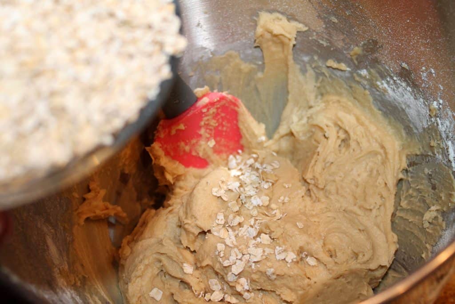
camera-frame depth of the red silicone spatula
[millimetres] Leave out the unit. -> 402
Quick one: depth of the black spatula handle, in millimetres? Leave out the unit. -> 390
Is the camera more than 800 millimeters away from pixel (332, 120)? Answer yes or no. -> no
